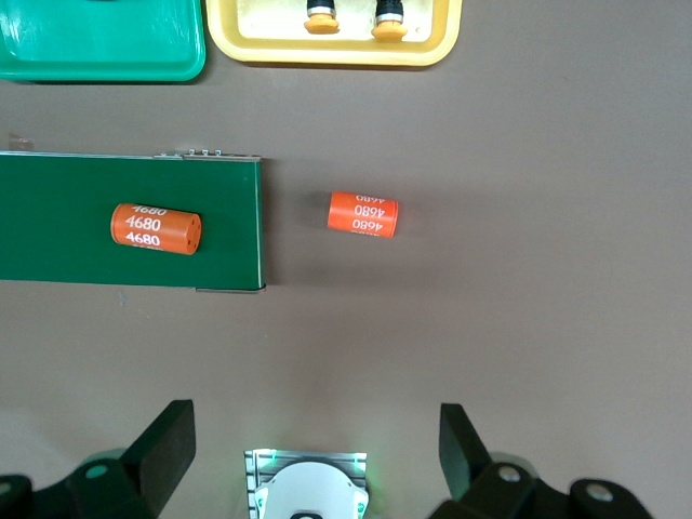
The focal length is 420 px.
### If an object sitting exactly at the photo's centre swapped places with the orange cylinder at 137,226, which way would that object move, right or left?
left

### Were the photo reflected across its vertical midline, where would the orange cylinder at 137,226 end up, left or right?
right

